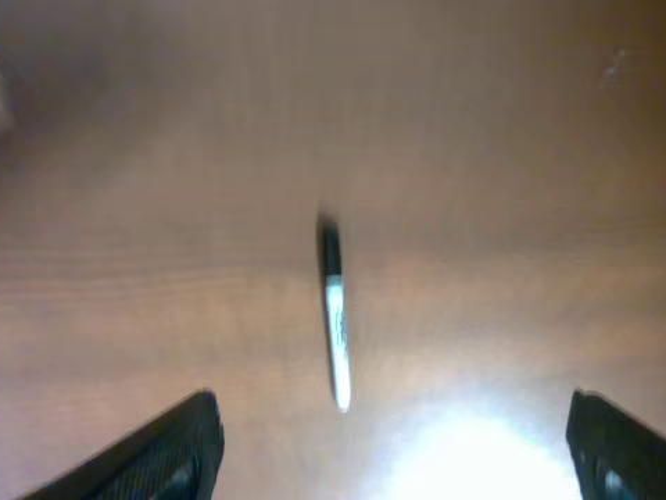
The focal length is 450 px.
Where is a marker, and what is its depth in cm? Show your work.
Position in the image: (333, 278)
Edge pixels: (328, 221), (343, 412)
Span in the image = sqrt((343 - 328)^2 + (412 - 221)^2) = 192 px
Real span ≈ 14.1 cm
Distance = focal length * real span / span in the image = 450 * 14.1 / 192 = 33.0 cm
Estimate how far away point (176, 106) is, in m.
0.328
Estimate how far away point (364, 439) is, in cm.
32.8
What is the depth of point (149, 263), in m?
0.310
